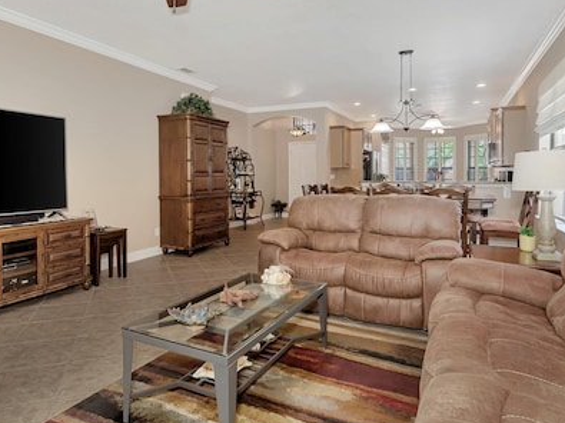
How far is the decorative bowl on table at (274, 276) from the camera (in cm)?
255.5
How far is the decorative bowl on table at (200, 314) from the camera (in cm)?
194.6
